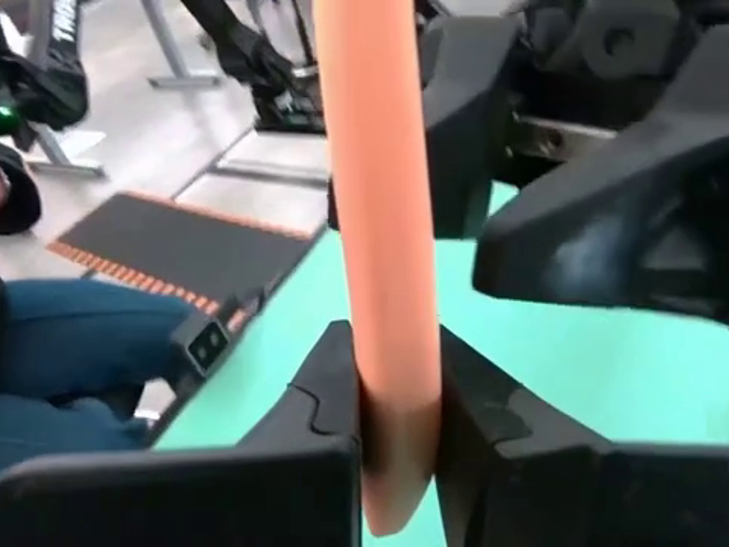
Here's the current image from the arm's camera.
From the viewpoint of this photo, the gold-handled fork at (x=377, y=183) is 0.2 feet away.
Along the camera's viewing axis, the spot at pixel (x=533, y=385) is 1.3 feet out.
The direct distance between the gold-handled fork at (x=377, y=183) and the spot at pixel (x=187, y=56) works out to 15.5 feet.
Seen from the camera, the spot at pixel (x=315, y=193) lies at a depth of 8.5 feet.
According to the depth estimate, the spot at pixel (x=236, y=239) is 7.5 feet from the camera.
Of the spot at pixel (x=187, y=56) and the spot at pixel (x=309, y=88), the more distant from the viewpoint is the spot at pixel (x=187, y=56).
